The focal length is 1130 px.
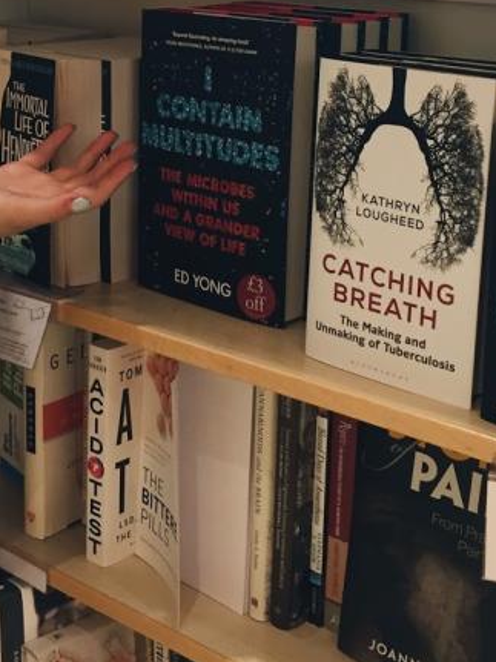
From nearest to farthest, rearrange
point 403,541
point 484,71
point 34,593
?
point 484,71
point 403,541
point 34,593

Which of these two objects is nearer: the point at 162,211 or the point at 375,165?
the point at 375,165

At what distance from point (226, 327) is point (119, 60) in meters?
0.32

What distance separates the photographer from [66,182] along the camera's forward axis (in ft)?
3.80

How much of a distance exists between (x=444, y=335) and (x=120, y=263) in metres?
0.45

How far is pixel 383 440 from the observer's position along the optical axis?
3.90ft

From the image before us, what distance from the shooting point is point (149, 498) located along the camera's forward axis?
1.39 metres

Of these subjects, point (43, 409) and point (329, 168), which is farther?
point (43, 409)

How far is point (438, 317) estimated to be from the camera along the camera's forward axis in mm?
1008

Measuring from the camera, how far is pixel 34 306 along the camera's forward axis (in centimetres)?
127

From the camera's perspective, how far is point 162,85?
1180mm

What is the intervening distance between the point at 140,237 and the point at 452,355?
42 centimetres

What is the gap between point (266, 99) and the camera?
1.09m

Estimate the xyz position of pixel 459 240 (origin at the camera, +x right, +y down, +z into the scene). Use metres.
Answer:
(0.18, -0.08, 0.97)

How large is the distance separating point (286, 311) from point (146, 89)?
280 millimetres

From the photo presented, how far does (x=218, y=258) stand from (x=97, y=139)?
186 mm

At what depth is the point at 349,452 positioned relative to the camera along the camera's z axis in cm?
124

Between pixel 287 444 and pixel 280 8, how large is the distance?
473 millimetres

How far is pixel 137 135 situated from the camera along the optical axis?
4.13 ft

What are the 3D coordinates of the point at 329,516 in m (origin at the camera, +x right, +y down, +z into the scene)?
(0.09, 0.20, 1.28)

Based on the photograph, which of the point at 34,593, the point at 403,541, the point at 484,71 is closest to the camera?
the point at 484,71

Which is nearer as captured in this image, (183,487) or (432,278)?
(432,278)

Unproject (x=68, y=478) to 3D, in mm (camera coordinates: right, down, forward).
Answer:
(-230, 186, 1463)
